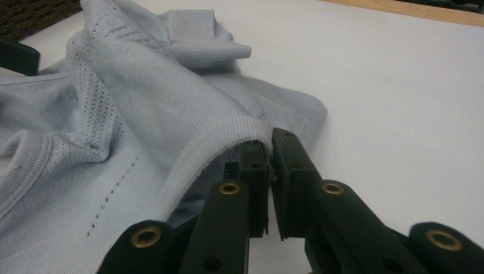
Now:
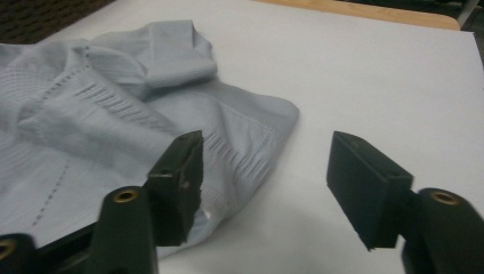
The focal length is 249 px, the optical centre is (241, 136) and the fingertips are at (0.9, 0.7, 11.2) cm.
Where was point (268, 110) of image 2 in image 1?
[298, 103]
